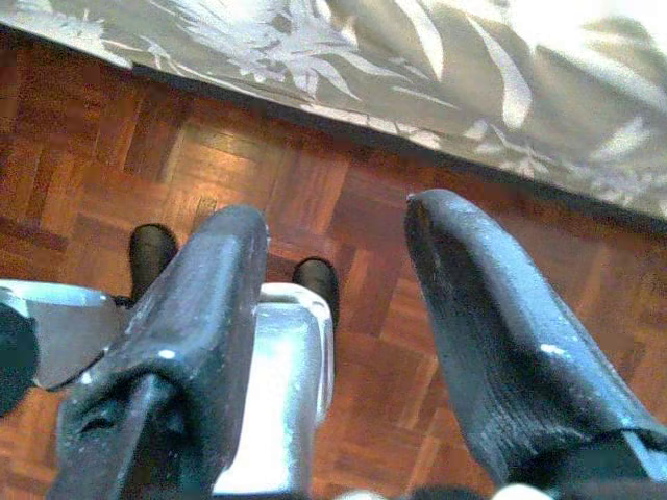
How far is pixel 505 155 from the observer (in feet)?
1.594

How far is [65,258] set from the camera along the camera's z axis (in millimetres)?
664

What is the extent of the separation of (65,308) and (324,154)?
417 millimetres

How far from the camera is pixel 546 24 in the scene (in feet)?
0.839

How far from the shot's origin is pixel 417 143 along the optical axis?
1.927 feet

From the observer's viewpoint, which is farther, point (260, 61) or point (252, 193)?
point (252, 193)

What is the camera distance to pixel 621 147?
14.31 inches

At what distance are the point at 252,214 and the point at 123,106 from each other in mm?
662

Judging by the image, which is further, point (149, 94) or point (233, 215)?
point (149, 94)

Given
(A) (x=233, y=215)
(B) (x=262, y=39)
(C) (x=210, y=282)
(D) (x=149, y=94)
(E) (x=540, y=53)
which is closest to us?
(C) (x=210, y=282)

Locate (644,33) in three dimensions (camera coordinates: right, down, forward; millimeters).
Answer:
(190, -129, 248)

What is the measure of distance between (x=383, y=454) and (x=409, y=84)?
618 mm

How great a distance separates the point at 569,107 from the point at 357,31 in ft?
0.578

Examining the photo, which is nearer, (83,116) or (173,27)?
(173,27)

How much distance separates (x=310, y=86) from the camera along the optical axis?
1.356ft

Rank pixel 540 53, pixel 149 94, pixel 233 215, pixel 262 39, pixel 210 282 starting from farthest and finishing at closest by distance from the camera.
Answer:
pixel 149 94
pixel 262 39
pixel 540 53
pixel 233 215
pixel 210 282

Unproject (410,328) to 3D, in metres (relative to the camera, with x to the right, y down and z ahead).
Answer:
(0.133, 0.136, 0.689)

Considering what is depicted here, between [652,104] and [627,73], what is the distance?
43 millimetres

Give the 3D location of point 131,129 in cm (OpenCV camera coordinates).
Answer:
(-30.9, -18.3, 64.3)

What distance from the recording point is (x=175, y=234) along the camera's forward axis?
0.663 m

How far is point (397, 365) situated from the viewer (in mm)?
697

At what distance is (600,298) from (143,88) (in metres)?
0.807

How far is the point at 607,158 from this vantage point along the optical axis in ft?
1.309
